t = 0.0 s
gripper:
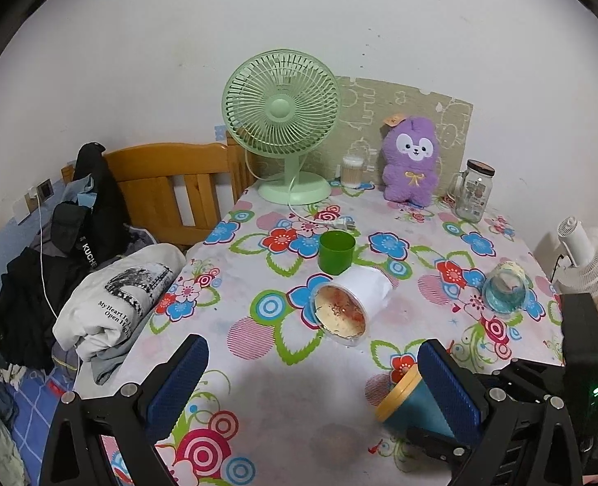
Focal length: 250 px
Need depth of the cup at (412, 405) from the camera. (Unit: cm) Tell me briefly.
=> Looks like 14.9cm.
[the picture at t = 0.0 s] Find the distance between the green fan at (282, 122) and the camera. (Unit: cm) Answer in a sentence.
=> The green fan at (282, 122) sits about 41.2cm away.
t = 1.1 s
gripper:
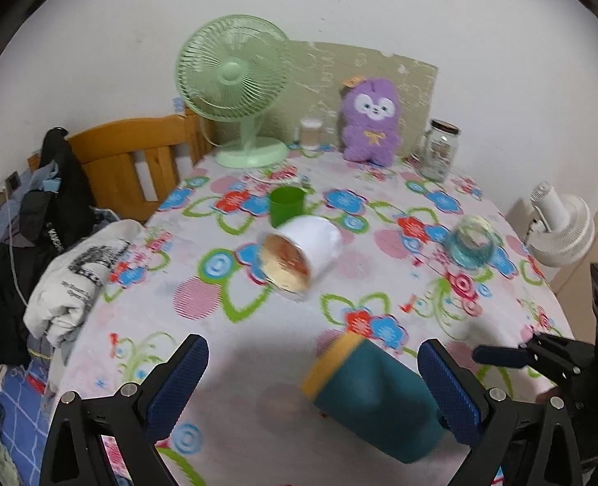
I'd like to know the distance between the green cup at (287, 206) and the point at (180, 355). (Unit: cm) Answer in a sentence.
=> The distance is about 26.0cm.
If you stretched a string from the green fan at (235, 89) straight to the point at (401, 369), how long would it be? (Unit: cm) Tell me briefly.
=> Around 46.5cm.
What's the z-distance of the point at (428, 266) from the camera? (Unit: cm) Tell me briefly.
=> Roughly 30.8cm from the viewpoint.
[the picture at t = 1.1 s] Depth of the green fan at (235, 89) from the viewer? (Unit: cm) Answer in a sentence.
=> Its depth is about 37.7cm.
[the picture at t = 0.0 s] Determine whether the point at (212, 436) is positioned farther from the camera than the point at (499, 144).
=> no
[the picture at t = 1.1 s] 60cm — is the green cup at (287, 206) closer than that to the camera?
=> yes
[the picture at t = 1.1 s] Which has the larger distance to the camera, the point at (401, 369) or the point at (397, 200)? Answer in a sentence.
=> The point at (397, 200) is the farther one.
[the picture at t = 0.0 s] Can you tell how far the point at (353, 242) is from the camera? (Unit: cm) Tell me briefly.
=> Roughly 35.8cm from the viewpoint.
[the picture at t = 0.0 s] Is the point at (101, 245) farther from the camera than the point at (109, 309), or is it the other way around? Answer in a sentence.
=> My answer is the point at (101, 245).
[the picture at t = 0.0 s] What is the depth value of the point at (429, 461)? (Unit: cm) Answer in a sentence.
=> The camera is 14.3cm from the point at (429, 461).
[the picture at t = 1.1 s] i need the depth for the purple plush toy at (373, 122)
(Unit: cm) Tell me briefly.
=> Depth: 50.3cm.
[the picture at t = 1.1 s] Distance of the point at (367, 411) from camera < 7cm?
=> no
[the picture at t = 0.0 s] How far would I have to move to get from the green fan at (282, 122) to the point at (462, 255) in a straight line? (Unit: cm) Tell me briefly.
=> Somewhere around 41.2cm.
